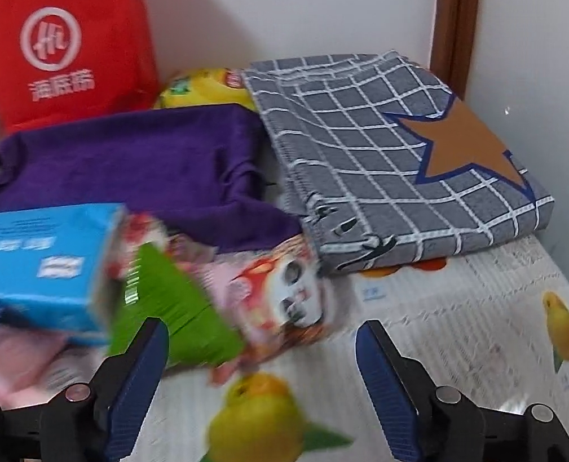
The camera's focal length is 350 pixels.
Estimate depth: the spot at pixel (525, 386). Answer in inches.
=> 7
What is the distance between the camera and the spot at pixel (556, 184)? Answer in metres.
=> 0.35
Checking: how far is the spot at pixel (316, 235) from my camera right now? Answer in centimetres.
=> 23
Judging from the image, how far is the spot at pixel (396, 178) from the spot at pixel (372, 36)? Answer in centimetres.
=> 33
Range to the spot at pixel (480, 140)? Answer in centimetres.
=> 33
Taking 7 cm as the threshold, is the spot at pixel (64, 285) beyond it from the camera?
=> Yep.
